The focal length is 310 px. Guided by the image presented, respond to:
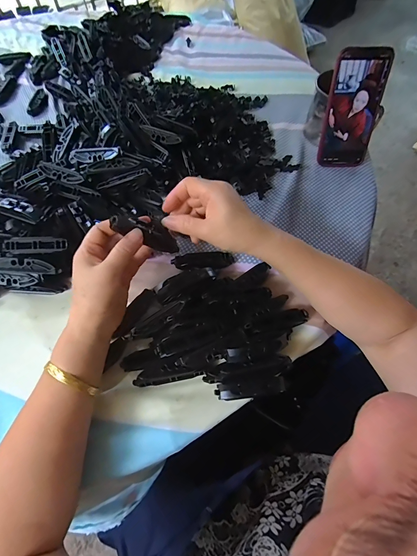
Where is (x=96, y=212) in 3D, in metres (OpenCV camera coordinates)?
(-0.144, -0.084, 0.393)

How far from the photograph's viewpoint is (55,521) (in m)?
0.253

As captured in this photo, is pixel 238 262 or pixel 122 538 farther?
pixel 122 538

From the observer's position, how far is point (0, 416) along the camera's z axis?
0.326 meters

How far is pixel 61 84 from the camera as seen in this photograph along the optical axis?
2.112ft

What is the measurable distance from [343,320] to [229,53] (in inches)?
27.51

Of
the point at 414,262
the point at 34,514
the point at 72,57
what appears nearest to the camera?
the point at 34,514

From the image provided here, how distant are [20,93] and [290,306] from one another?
2.342ft

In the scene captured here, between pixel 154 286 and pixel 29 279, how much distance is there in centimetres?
14.9

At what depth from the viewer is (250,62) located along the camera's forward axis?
0.693 metres

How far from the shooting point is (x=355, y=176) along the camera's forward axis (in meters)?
0.506

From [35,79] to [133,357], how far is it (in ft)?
2.207

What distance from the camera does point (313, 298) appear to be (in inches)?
13.97

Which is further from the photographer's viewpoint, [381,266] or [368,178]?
[381,266]

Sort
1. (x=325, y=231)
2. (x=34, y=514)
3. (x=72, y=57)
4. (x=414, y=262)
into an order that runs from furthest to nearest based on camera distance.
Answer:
(x=414, y=262) > (x=72, y=57) > (x=325, y=231) > (x=34, y=514)

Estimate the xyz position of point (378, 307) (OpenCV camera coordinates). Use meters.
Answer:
(0.186, 0.033, 0.335)

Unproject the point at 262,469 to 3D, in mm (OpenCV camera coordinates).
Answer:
(77, 272, 435)

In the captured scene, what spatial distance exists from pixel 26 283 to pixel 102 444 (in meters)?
0.208

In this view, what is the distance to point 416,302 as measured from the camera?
4.361ft

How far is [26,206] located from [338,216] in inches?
17.16

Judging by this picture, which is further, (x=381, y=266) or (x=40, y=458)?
(x=381, y=266)

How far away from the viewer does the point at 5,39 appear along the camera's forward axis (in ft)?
2.577

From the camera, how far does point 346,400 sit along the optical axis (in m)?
0.876
